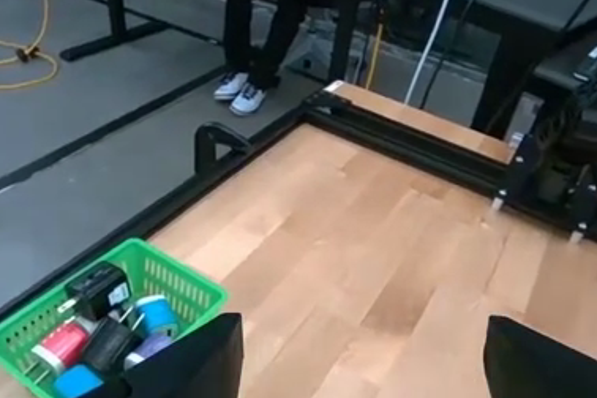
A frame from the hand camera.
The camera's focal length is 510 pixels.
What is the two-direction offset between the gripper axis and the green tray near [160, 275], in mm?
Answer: It's 150 mm left and 126 mm down in the gripper's frame.
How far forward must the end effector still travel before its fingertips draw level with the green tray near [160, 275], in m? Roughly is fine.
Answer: 0.33 m in the pointing direction.
